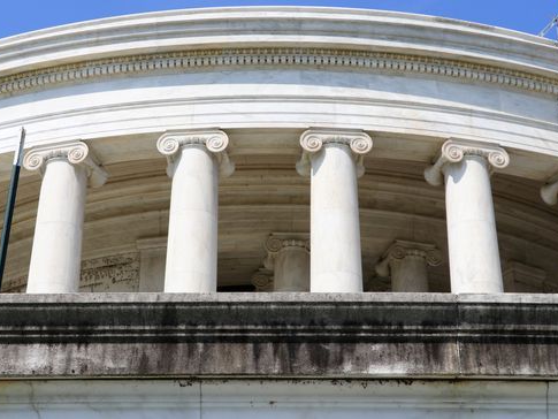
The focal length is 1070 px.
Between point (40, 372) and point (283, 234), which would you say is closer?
point (40, 372)

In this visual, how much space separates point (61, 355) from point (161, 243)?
4136cm

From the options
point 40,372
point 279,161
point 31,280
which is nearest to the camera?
point 40,372

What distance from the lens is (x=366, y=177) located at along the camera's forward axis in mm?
50114

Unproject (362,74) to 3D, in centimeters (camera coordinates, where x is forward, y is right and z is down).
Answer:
(4533, 357, -574)

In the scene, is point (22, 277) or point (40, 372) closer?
point (40, 372)

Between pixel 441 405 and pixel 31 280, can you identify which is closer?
pixel 441 405

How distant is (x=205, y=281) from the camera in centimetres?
3885

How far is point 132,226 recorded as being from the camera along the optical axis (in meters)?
52.6

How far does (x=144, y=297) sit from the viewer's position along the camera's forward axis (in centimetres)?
1028

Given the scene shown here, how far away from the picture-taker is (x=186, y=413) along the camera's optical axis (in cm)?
1028

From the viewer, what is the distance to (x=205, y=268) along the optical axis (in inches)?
1543

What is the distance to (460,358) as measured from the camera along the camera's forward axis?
10.3m

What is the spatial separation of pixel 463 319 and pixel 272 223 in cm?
4227

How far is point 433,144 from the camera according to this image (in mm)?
44170

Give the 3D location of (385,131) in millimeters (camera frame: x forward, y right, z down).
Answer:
(43676, 4377, -3177)

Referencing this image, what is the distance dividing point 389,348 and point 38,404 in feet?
11.3

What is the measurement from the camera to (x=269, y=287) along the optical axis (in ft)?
173

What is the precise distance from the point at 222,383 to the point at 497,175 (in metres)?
40.3

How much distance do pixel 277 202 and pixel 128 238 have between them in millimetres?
7738

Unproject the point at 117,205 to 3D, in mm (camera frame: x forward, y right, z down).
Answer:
(51865, -7819, -196)

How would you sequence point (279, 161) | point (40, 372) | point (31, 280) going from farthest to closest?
point (279, 161) → point (31, 280) → point (40, 372)

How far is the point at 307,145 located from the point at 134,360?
32.9 metres
